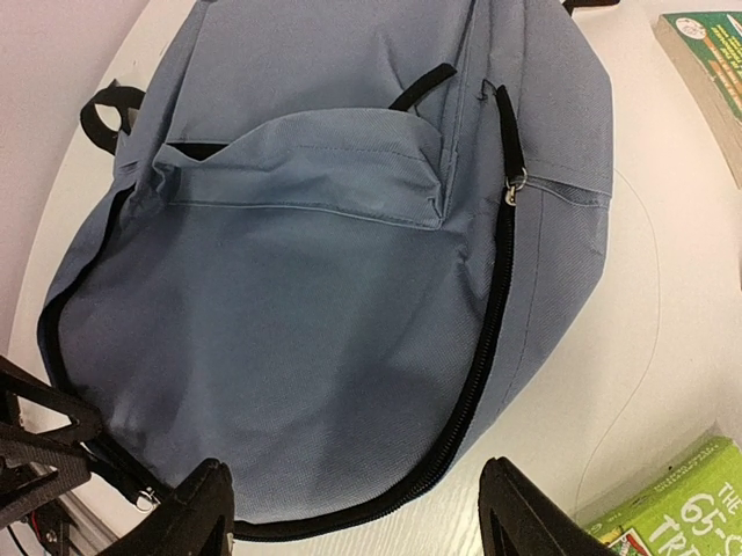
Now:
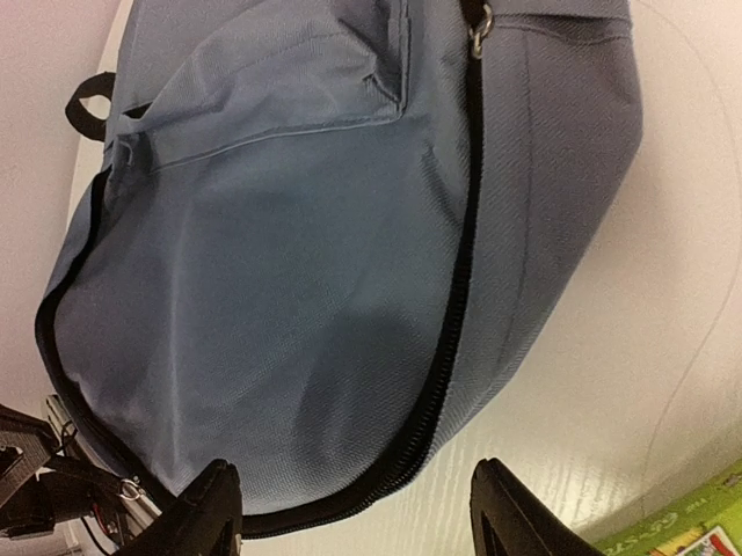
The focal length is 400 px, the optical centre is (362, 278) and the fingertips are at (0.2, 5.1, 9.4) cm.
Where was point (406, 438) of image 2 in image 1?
[434, 458]
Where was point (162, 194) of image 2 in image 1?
[188, 227]
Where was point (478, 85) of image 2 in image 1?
[507, 225]
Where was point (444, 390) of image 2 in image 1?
[463, 427]
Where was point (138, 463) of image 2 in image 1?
[148, 475]
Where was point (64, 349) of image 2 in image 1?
[69, 355]
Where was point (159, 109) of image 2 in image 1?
[221, 158]
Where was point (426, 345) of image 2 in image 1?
[449, 397]
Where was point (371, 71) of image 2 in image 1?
[435, 195]
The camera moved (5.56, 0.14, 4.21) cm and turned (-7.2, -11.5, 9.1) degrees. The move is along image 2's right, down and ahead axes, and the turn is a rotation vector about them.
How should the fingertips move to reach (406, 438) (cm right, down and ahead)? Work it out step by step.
Same point in image 1: (434, 458)
Lens distortion: significant, but it mostly cancels in the depth
Corrected for the turn = (434, 458) rotated by (7.2, 11.5, -9.1) degrees = (540, 390)
Shift in x = 540 − 406 = 134 px
Pixels from centre = 540 − 362 = 178 px
Depth = (focal length × move right − pixels from centre × move ahead) / shift = (400 × 5.56 − 178 × 4.21) / 134 = (2224 − 749.38) / 134 = 1474.62 / 134 = 11.0 cm
Right of the camera ≈ 1.3 cm
Down from the camera ≈ 4.7 cm
Offset = (right, down, depth) − fingertips = (1.3, 4.7, 11.0) − (0.2, 5.1, 9.4) = (1.1, -0.4, 1.6) cm
Between the fingers? no
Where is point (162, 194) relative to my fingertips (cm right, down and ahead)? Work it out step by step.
Same point in image 1: (188, 227)
Lens distortion: significant, but it mostly cancels in the depth
Corrected for the turn = (188, 227) rotated by (7.2, 11.5, -9.1) degrees = (265, 201)
Shift in x = 265 − 162 = 103 px
Pixels from centre = 265 − 362 = -97 px
Depth = (focal length × move right − pixels from centre × move ahead) / shift = (400 × 5.56 − (-97) × 4.21) / 103 = (2224 − (-408.37)) / 103 = 2632.37 / 103 = 25.6 cm
Right of the camera ≈ -14.2 cm
Down from the camera ≈ -6.0 cm
Offset = (right, down, depth) − fingertips = (-14.2, -6.0, 25.6) − (0.2, 5.1, 9.4) = (-14.4, -11.1, 16.2) cm
Between the fingers? no
